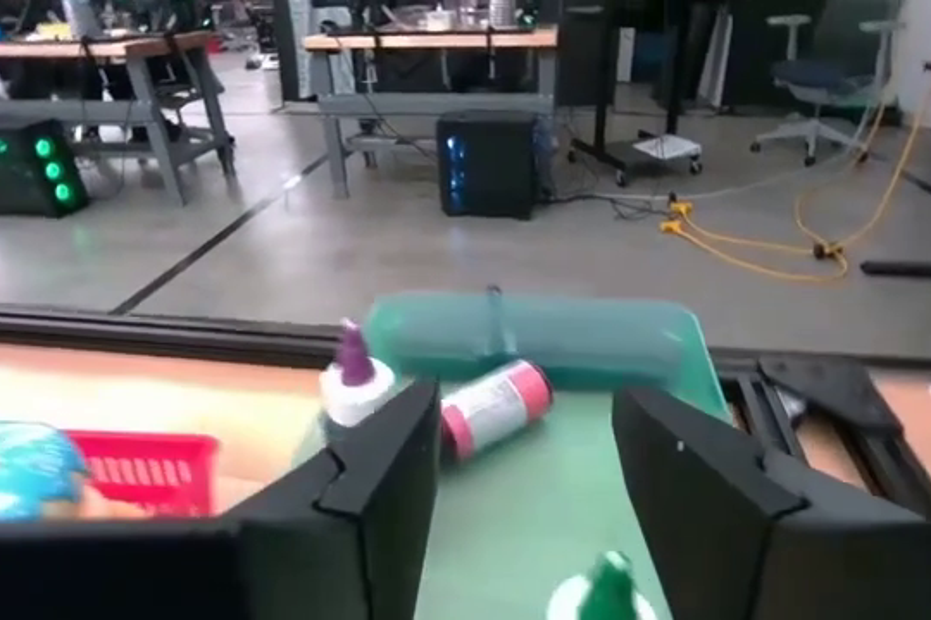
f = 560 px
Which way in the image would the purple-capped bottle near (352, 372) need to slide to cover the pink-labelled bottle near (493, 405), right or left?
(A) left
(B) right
(B) right
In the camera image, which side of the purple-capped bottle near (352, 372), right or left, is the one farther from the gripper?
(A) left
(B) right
(A) left
